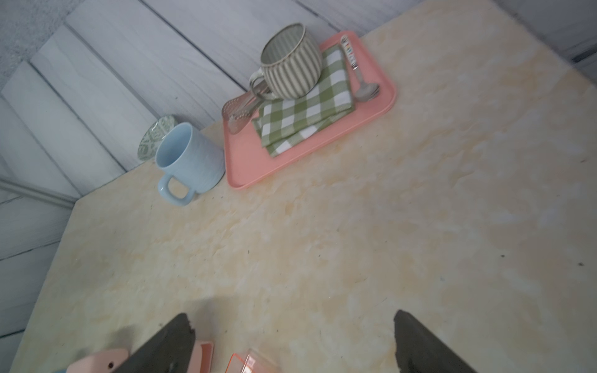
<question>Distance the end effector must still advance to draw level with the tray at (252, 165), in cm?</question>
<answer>29.8 centimetres.</answer>
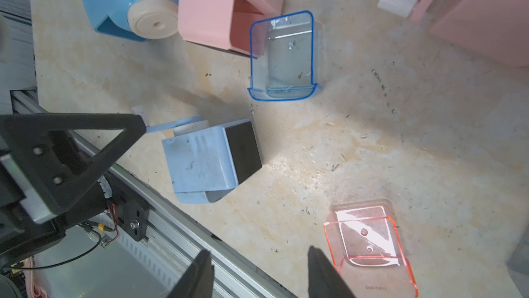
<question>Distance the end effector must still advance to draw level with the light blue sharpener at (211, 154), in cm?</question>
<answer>8.2 centimetres.</answer>
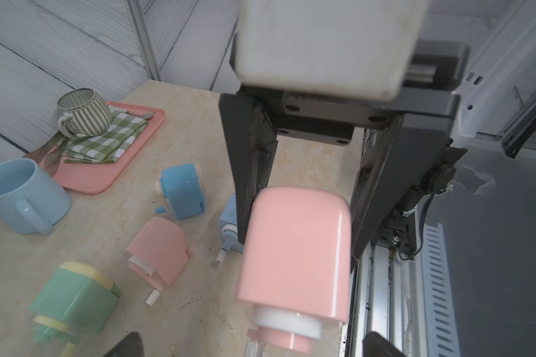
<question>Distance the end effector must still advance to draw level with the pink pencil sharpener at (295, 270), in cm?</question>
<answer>1.5 centimetres.</answer>
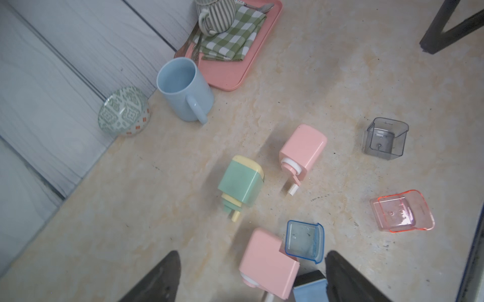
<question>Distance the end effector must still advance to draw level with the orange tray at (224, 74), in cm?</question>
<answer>40.4 centimetres.</answer>
